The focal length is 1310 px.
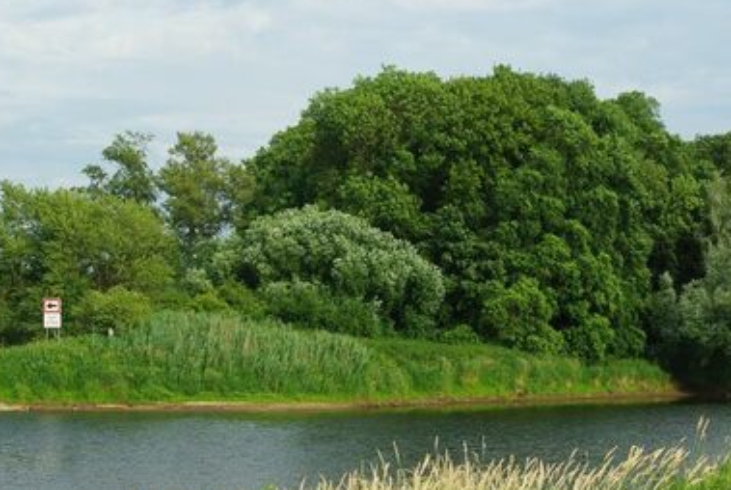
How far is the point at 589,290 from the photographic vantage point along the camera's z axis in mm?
58991

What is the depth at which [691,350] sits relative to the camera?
61.6 m

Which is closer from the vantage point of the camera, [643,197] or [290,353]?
[290,353]

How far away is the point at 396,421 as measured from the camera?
139 ft

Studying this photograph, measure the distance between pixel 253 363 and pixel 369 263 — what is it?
29.1 feet

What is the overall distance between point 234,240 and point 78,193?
985 cm

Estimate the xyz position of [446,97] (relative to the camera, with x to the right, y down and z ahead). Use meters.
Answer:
(3.72, -6.76, 60.42)

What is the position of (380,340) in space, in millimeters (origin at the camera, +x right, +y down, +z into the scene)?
(633, 3917, 53455)

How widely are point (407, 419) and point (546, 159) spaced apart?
1947 centimetres

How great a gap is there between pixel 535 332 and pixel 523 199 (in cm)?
599

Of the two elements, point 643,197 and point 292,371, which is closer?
point 292,371

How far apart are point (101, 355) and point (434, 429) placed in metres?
13.7

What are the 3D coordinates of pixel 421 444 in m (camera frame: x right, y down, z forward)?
(1.49, 5.31, 34.50)

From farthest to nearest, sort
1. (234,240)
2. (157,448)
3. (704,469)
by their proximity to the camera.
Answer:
(234,240) > (157,448) > (704,469)

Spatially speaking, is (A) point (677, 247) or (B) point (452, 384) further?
(A) point (677, 247)

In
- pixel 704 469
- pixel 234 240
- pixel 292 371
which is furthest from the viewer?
pixel 234 240

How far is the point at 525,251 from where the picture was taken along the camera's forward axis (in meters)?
58.7

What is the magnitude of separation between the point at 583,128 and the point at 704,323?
415 inches

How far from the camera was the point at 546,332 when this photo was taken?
57.3 m

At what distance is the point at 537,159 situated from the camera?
5916 centimetres

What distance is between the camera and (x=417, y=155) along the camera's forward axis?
61.4 meters

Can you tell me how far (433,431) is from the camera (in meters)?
39.2

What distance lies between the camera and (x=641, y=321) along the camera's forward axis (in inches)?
2463
